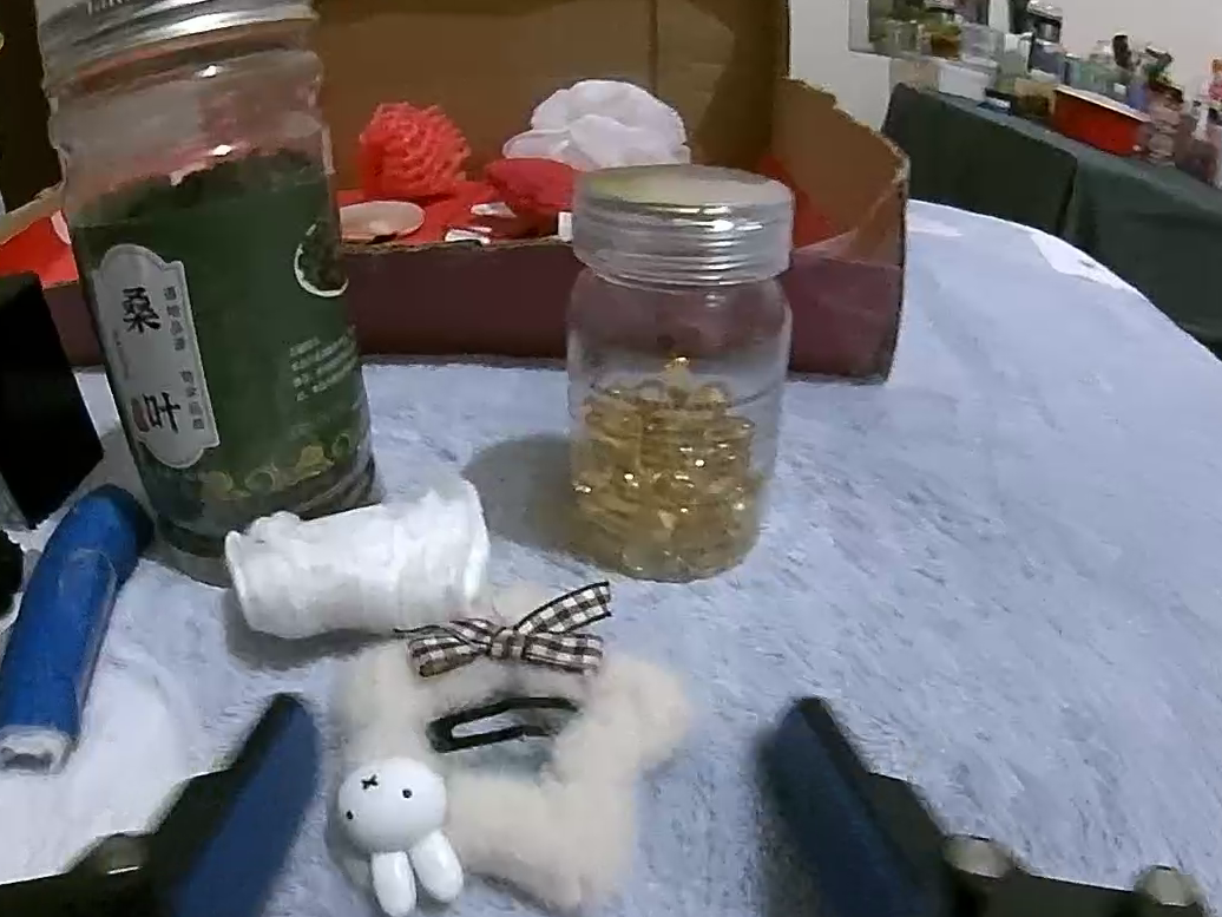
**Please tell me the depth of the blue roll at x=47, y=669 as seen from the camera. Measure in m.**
~0.117 metres

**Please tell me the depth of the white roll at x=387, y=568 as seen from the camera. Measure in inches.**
~5.0 inches

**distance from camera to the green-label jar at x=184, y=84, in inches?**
~3.7 inches

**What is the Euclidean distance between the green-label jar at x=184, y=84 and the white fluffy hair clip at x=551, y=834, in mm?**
~130 millimetres

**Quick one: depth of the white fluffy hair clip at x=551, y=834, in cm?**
~9.5 centimetres

